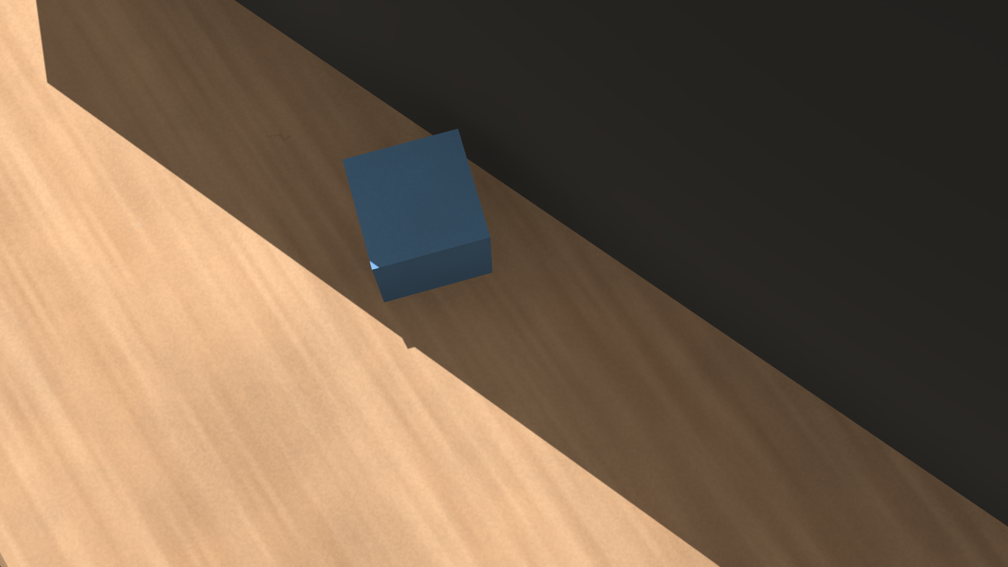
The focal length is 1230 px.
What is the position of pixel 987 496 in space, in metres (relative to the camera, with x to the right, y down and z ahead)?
(0.109, 0.048, 0.276)

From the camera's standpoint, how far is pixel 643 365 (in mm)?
296

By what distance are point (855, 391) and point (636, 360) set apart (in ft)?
0.17

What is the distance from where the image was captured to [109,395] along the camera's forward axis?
0.967 feet

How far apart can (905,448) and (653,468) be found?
0.06 m

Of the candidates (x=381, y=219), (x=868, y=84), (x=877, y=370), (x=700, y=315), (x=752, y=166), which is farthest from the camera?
(x=700, y=315)

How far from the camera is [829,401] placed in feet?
0.95

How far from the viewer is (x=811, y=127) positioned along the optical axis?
189 mm

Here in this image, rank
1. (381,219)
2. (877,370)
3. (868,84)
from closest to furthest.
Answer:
(868,84) → (877,370) → (381,219)

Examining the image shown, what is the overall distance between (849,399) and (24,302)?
0.20 meters

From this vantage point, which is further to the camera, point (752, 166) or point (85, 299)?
point (85, 299)

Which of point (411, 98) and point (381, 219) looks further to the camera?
point (411, 98)

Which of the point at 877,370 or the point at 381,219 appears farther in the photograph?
the point at 381,219

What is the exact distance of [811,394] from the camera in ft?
0.96

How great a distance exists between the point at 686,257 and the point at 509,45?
0.216 ft

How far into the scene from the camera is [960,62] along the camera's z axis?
0.15 meters

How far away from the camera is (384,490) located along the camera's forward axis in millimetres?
288

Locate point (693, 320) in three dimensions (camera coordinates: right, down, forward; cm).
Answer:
(4.6, 0.9, 29.9)

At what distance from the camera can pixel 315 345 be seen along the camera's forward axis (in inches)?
11.72

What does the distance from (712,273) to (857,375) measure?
3.8 centimetres

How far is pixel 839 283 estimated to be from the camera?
23.1 centimetres

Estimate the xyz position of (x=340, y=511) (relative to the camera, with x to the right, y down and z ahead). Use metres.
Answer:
(-0.038, 0.053, 0.287)

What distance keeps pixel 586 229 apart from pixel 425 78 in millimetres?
53
